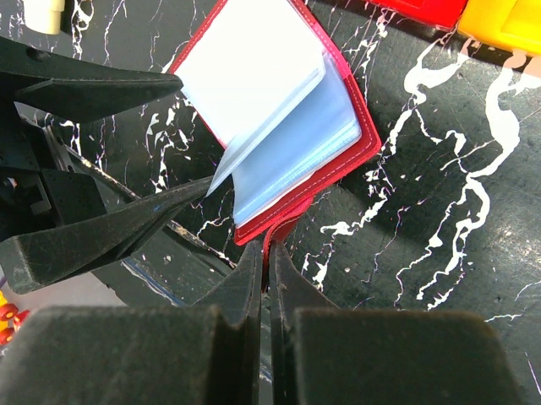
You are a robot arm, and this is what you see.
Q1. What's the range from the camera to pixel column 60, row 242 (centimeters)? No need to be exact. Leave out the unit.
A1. 14

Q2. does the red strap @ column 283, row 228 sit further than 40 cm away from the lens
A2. No.

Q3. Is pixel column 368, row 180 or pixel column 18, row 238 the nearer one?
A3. pixel column 18, row 238

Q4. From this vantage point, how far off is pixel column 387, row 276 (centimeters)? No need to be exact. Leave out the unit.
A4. 21

